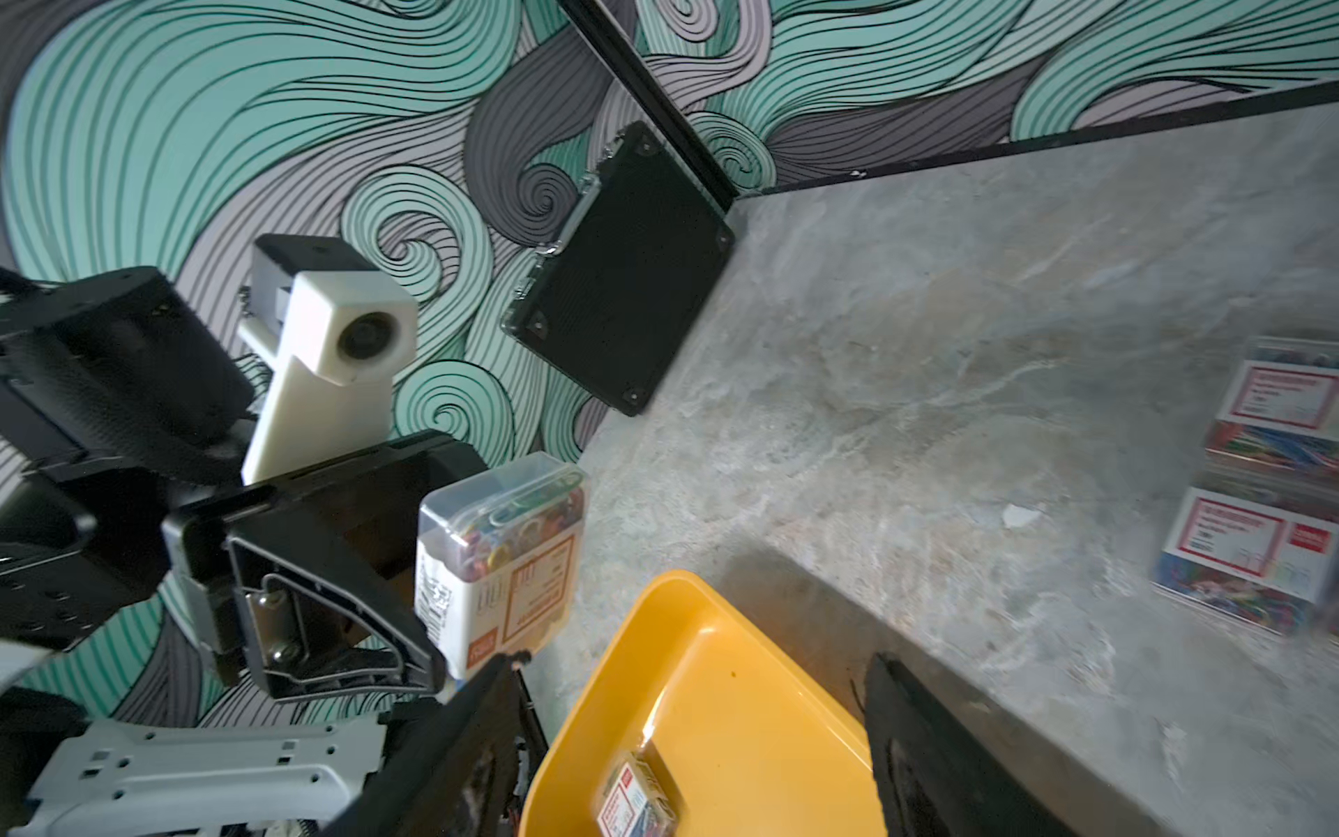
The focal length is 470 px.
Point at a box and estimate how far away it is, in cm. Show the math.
Position in the image: (499, 524)
Endpoints: (416, 560), (577, 571)
Apparent size = sqrt((577 - 416)^2 + (571 - 560)^2) = 161 px
Physical size: about 4.9 cm
Distance = focal length * physical size / apparent size = 470 * 4.9 / 161 = 14.3 cm
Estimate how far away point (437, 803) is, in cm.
6.9
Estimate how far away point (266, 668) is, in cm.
16.1
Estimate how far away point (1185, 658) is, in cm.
22.7
